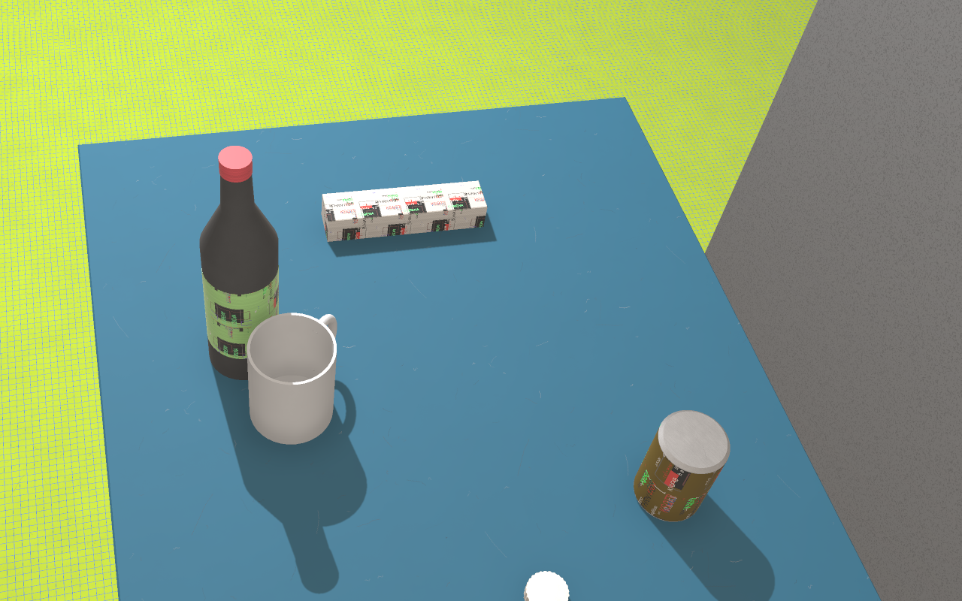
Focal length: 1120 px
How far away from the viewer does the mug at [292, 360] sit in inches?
47.6
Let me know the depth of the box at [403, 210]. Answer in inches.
53.4
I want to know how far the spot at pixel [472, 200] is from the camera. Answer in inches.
54.5
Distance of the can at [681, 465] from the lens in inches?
43.4
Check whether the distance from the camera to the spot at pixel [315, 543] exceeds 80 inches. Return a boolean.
False
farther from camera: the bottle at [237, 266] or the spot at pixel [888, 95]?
spot at pixel [888, 95]
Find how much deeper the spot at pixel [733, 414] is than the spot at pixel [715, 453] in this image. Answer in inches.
6.7
